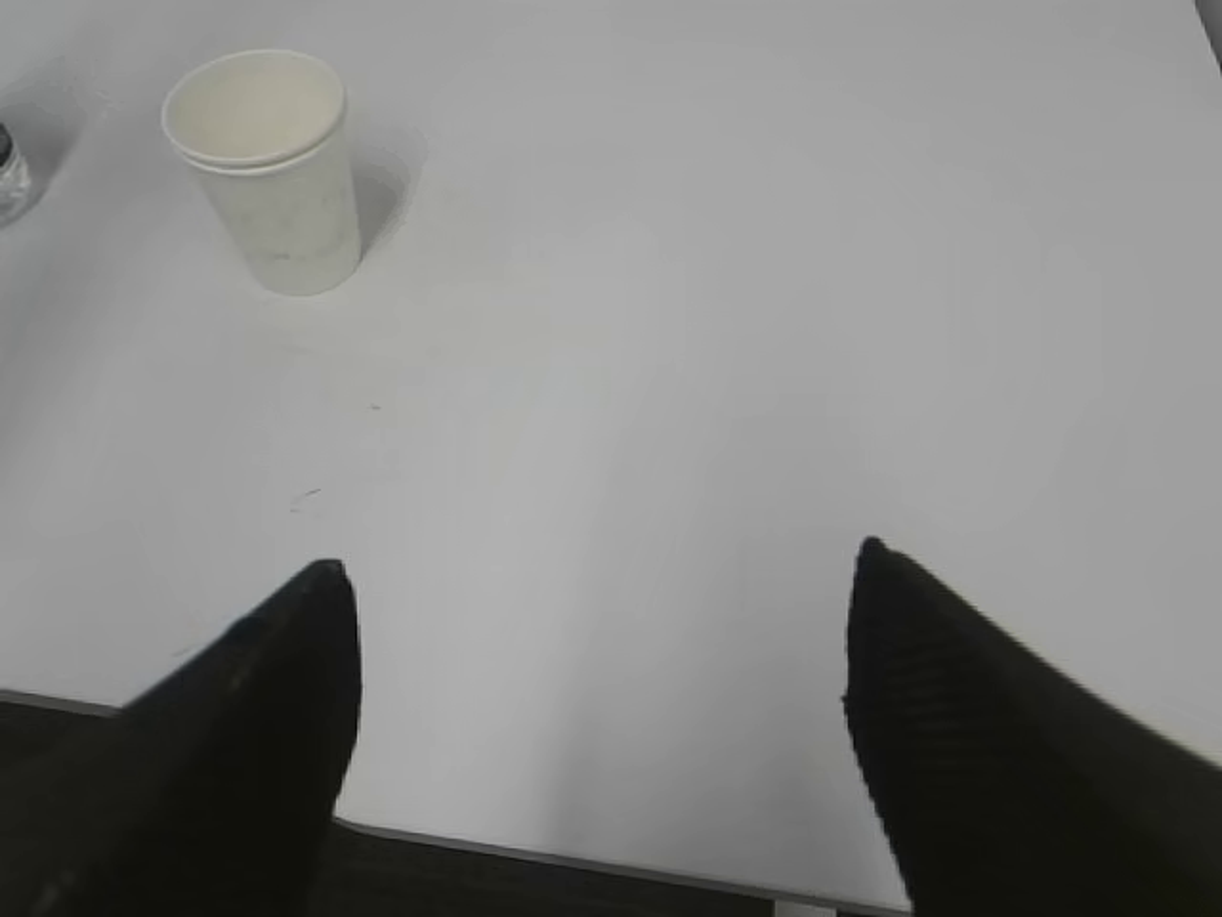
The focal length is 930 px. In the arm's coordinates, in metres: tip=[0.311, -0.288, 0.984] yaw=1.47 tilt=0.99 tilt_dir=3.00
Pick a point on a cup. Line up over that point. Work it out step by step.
Cup: at (270, 170)
Spot straight below the gripper: (563, 862)
Error right in the image: about -0.119 m
Error up in the image: about 0.245 m
Image right, in the arm's axes = (cos(yaw), sin(yaw)) = (cos(1.47), sin(1.47)) = (0.101, 0.995)
Image up, in the arm's axes = (-sin(yaw), cos(yaw)) = (-0.995, 0.101)
Move = error right * image right + error up * image up = -0.119 * (0.101, 0.995) + 0.245 * (-0.995, 0.101) = (-0.256, -0.094) m
Goal = tip + move = (0.311, -0.288) + (-0.256, -0.094) = (0.055, -0.382) m
Length of the move = sqrt((-0.256)^2 + (-0.094)^2) = 0.273 m
Already lined up (within 0.02 m)? 0.273 >= 0.02, so no
